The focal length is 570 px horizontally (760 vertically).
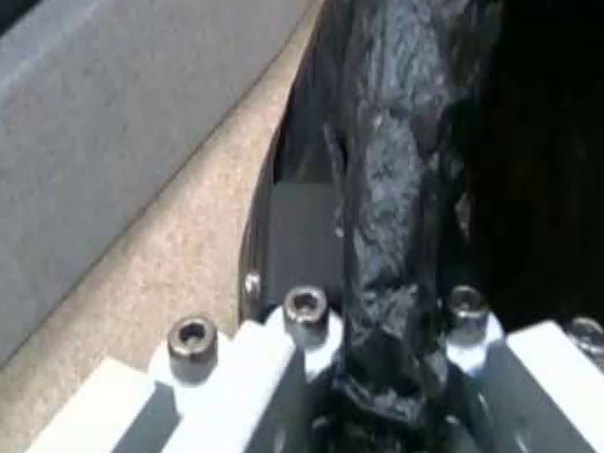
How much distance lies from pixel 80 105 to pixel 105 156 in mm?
46

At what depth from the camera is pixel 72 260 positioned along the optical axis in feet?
1.62

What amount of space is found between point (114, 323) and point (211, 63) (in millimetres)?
207

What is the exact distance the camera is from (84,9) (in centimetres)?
42.8

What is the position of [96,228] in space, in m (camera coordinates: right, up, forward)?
(-0.183, -0.001, 0.503)

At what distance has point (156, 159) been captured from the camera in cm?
53.1

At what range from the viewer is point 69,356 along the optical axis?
1.573ft

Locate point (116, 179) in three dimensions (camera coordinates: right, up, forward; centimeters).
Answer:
(-16.5, 3.2, 50.1)

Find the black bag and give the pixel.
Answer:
(395,221)

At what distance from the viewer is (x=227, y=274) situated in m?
0.51

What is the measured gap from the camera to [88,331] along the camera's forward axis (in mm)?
488

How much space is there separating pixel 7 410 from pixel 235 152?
0.27 m

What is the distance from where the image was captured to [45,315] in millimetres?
493

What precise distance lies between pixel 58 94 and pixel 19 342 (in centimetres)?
16.6

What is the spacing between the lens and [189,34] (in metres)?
0.52
